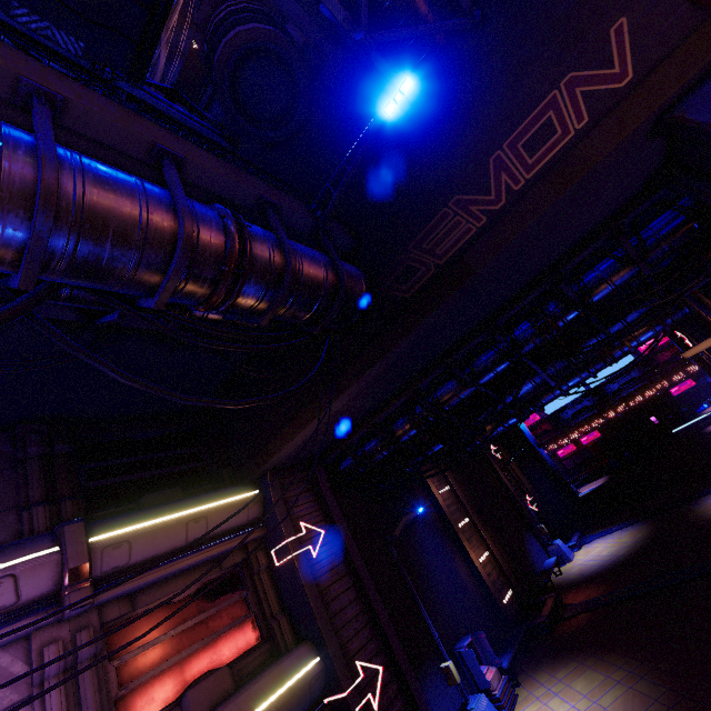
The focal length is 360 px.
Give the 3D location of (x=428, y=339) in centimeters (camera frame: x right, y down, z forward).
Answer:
(181, -40, 884)

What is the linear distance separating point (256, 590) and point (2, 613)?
5647 millimetres

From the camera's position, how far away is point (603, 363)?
674 inches

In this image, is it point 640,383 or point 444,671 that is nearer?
point 444,671

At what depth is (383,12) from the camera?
23.2 ft

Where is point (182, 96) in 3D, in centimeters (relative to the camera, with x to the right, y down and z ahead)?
(-678, -1018, 1395)

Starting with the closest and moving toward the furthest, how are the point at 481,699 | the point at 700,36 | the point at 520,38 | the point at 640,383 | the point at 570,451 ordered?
the point at 700,36 → the point at 520,38 → the point at 481,699 → the point at 640,383 → the point at 570,451

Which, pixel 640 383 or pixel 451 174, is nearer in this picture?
pixel 451 174

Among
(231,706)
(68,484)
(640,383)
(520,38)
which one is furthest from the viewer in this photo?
(640,383)

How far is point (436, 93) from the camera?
830 centimetres

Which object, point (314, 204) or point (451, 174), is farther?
point (314, 204)

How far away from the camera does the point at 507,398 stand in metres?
11.5

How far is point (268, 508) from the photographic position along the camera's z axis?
11.1 m

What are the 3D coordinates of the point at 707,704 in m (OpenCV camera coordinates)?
(7.53, 7.48, 7.61)

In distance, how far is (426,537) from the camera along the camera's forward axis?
1526cm

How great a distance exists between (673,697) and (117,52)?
20.8 m

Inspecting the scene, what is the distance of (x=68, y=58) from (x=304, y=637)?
13522mm

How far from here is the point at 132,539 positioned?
330 inches

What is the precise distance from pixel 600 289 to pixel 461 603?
12.8m

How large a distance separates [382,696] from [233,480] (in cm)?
728

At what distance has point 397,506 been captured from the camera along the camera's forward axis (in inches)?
603

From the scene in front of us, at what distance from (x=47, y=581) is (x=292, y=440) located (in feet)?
18.7

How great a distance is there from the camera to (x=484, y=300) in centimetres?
853
